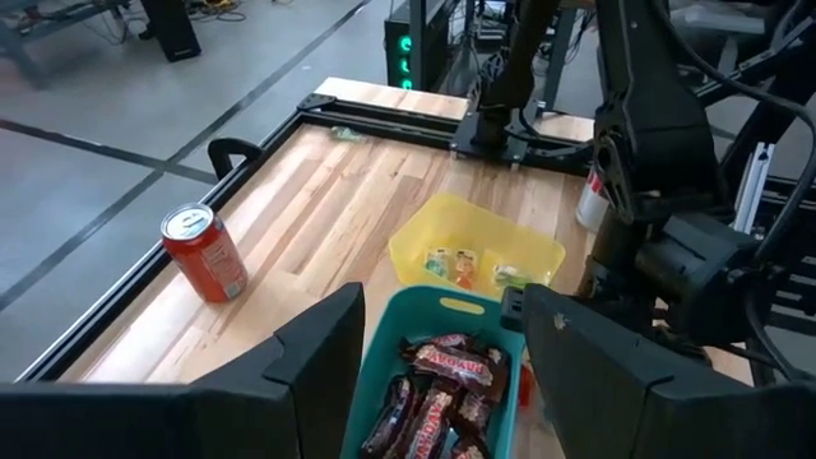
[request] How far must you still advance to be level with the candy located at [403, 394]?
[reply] roughly 23.2 centimeters
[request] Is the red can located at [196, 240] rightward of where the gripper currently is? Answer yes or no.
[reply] no
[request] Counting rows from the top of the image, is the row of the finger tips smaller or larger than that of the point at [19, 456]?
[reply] smaller
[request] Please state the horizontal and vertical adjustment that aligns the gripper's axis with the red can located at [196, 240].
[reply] left by 24.1 centimeters, then down by 10.3 centimeters
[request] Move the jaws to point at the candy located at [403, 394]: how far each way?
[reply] left by 1.8 centimeters, then down by 23.3 centimeters
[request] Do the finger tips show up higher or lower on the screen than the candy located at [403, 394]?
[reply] higher
